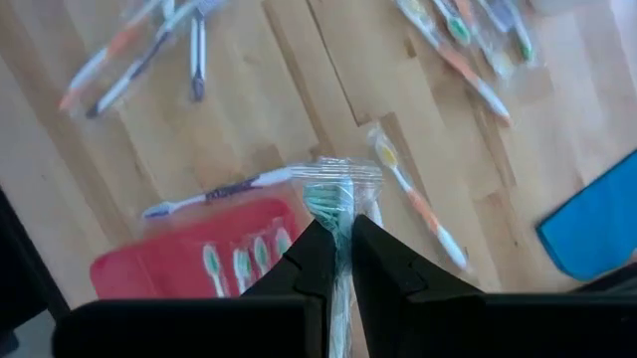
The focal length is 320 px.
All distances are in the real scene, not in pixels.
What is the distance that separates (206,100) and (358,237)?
0.945 feet

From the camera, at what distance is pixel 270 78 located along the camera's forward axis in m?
0.33

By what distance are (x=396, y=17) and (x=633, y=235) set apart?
36.9cm

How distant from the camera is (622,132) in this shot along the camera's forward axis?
0.36 m

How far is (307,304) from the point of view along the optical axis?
1.41 inches

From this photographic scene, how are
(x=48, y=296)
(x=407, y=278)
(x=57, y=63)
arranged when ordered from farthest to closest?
(x=48, y=296), (x=57, y=63), (x=407, y=278)

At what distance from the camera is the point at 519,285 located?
1.220 feet

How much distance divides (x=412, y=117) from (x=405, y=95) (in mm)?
24

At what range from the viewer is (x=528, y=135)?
355mm

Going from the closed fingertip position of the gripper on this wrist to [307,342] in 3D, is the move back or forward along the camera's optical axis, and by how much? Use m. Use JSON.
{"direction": "back", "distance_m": 0.072}

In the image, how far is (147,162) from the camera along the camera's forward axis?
0.34 meters

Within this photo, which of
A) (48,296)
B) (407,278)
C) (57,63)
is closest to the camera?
(407,278)

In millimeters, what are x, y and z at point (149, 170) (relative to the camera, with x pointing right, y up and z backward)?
(-173, 6, -336)

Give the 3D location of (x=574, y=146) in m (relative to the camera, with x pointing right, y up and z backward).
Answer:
(0.290, 0.033, -0.359)

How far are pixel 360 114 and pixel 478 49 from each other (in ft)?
0.46

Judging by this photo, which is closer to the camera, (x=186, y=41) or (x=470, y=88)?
(x=186, y=41)

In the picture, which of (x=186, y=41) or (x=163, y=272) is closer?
(x=186, y=41)

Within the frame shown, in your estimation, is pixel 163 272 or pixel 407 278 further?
pixel 163 272

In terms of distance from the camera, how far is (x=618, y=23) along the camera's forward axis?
13.70 inches

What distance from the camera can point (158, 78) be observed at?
1.065 ft

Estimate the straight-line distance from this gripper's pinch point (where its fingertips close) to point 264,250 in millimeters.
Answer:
253

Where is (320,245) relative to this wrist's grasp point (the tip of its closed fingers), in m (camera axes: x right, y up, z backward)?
(-0.009, 0.001, 0.028)

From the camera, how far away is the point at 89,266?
34.3cm

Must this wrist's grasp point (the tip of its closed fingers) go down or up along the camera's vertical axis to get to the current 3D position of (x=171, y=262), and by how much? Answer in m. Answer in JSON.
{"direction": "down", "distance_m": 0.073}

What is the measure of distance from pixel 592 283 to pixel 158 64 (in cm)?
53.9

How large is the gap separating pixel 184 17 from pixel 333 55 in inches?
5.88

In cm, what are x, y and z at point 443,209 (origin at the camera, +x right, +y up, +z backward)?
(14.0, -3.7, -35.8)
